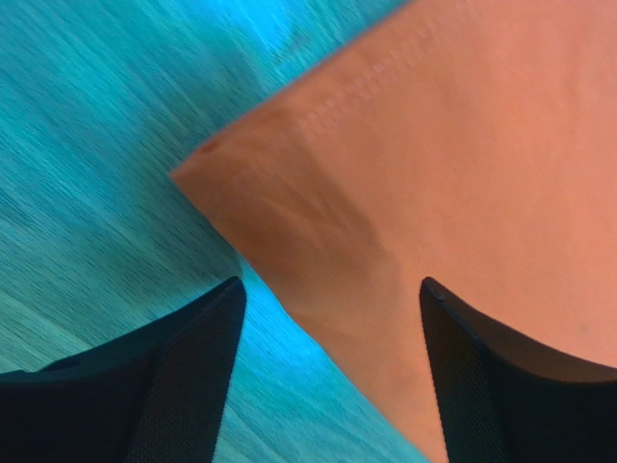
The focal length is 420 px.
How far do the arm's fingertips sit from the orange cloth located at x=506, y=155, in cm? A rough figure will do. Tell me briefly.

From the end effector fingertips to the orange cloth located at x=506, y=155 it is 9 cm.

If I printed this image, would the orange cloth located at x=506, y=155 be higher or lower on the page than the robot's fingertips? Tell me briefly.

The orange cloth located at x=506, y=155 is higher in the image.

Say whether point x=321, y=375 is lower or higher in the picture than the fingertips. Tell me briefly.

Point x=321, y=375 is lower in the picture.

